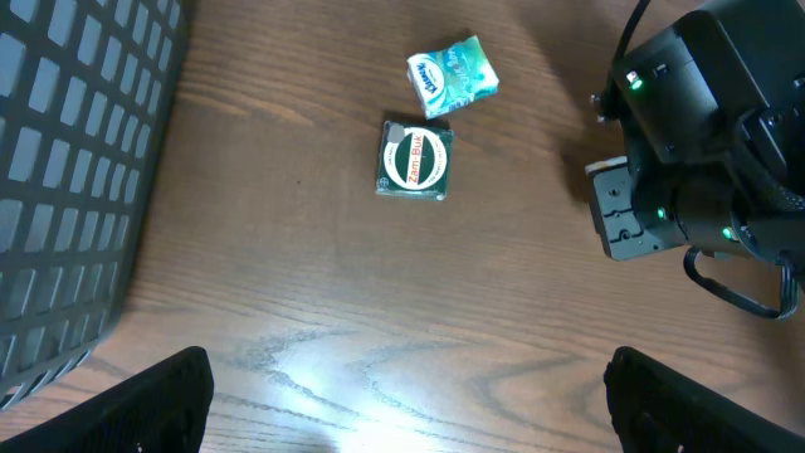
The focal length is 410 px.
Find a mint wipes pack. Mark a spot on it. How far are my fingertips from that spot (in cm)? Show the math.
Where the fingertips would meet: pixel (401, 372), depth: about 9.5 cm
Mint wipes pack: pixel (450, 74), depth: about 35.7 cm
Ahead = object depth - fingertip depth = 35.7 - 9.5 = 26.2 cm
Right of the fingertips: about 4.0 cm
Down from the fingertips: about -16.7 cm
Straight-line distance = sqrt(ahead^2 + right^2 + down^2) = sqrt(26.2^2 + 4.0^2 + (-16.7)^2) = 31.3 cm
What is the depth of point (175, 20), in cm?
32.4
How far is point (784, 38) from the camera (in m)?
0.16
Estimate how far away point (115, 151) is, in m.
0.28
